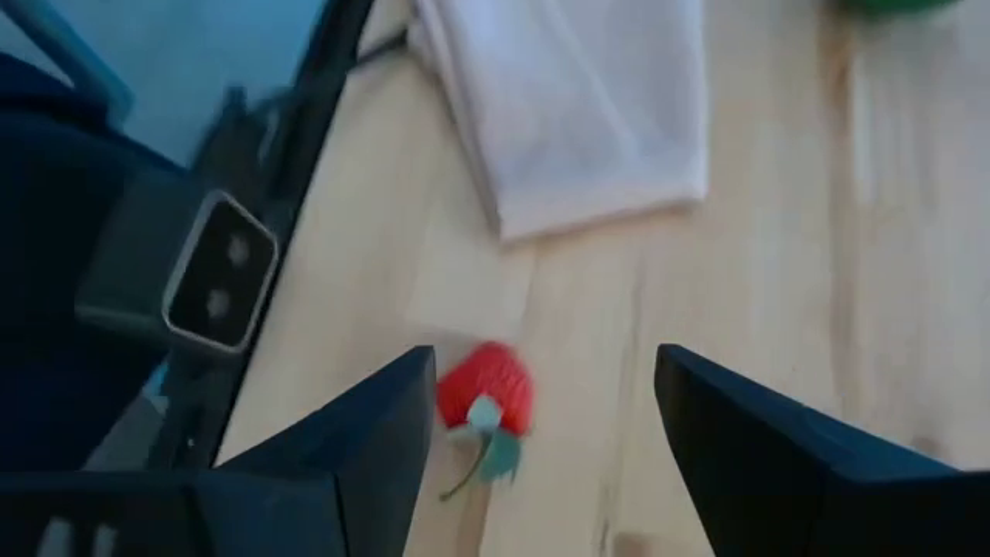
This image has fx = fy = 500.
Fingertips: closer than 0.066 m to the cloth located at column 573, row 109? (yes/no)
no
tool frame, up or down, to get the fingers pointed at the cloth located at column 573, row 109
up
